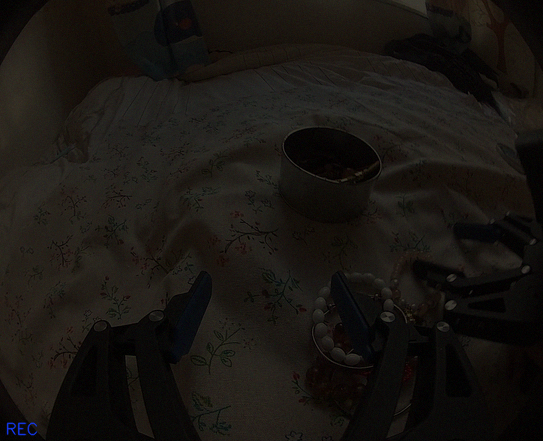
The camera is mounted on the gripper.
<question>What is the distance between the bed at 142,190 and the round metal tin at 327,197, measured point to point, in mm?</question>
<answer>roughly 243 mm</answer>
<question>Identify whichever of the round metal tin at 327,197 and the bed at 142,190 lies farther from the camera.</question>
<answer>the bed</answer>
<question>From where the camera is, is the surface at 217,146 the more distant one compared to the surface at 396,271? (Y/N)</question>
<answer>Y</answer>
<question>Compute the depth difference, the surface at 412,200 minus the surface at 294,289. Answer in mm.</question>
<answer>roughly 40 mm</answer>
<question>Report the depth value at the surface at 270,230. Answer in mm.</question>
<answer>roughly 176 mm</answer>
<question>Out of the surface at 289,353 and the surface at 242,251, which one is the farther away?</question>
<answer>the surface at 242,251</answer>
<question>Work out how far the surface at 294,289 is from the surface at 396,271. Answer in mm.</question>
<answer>roughly 84 mm</answer>
